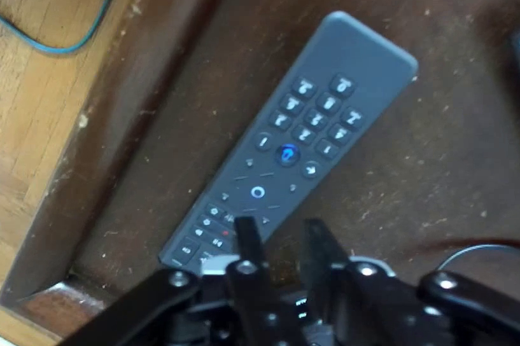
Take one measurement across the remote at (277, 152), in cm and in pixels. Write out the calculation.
Physical span ~ 4.6 cm
Opposite edges: (246, 130), (319, 182)
Apparent span = sqrt((319 - 246)**2 + (182 - 130)**2) = 90 px
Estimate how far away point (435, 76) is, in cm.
22.2
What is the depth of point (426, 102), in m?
0.228
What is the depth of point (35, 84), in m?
1.004
